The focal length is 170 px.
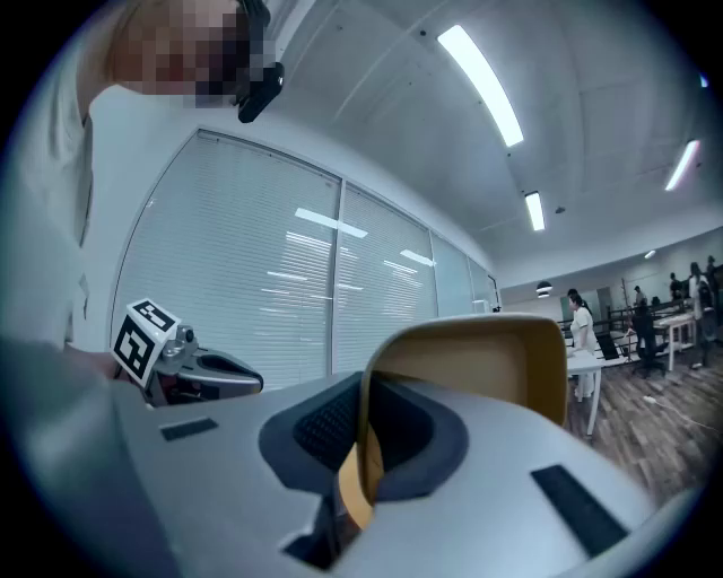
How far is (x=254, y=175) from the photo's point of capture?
814 millimetres

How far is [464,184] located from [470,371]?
3407 mm

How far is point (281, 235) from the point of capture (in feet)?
2.847

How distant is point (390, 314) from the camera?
121.7 centimetres

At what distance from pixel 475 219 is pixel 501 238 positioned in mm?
1225

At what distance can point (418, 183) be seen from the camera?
199.8 cm

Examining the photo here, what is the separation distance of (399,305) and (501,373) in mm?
1183

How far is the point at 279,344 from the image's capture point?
756 mm

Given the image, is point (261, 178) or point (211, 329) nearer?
point (211, 329)

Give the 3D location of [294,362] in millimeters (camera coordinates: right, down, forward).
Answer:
(-358, 384, 777)

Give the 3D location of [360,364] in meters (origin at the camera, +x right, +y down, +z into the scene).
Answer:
(-0.029, 0.474, 0.987)

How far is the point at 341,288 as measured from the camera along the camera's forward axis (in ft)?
3.337

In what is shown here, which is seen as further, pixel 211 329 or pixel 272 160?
pixel 272 160

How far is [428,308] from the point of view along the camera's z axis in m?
1.528

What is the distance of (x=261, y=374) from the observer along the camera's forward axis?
2.214ft

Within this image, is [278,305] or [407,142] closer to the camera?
[278,305]

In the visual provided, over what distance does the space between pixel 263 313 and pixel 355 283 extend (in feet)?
1.844

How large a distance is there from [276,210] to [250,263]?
13.87 inches

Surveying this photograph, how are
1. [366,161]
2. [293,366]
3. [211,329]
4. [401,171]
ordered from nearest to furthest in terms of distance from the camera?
[211,329] < [293,366] < [366,161] < [401,171]

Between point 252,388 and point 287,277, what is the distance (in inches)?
29.38

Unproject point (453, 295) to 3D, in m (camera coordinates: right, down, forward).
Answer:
(1.048, 0.103, 1.902)

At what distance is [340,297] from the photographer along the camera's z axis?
1001mm

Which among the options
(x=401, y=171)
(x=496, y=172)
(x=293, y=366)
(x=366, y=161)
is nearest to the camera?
(x=293, y=366)
